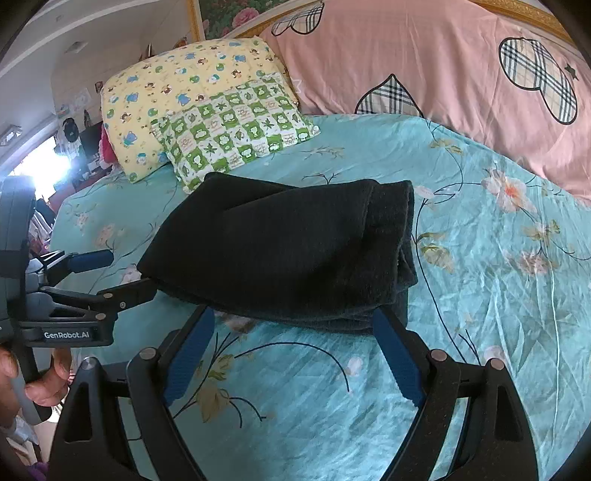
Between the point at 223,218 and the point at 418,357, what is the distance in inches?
7.20

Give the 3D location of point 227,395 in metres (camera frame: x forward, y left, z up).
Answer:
(0.137, 0.050, -0.114)

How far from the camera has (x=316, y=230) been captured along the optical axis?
6.52 inches

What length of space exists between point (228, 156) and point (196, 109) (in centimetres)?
15.2

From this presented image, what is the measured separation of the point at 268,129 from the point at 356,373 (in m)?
0.489

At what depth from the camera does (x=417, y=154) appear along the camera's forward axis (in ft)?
1.163

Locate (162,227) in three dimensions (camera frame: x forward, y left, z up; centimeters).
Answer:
(21.8, 14.2, 1.5)

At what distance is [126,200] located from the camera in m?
0.424

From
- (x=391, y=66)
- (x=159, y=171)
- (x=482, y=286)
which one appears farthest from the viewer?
(x=159, y=171)

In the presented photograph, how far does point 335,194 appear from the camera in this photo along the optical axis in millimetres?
173

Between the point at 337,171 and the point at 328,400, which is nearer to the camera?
the point at 328,400

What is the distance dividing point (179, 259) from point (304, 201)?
119mm

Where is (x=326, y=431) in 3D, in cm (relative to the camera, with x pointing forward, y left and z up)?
(11.1, -2.1, -12.4)

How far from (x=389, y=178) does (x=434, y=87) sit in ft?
0.824

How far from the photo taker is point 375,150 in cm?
39.4

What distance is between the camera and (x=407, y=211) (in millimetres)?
149

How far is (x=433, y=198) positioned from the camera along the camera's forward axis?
0.273 m

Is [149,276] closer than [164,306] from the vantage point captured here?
Yes

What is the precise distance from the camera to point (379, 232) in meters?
0.149

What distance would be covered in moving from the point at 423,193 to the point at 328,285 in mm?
233

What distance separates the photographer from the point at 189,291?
0.173 meters

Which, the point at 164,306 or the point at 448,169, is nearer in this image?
the point at 164,306

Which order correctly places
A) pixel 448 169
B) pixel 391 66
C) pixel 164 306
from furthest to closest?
pixel 391 66
pixel 448 169
pixel 164 306
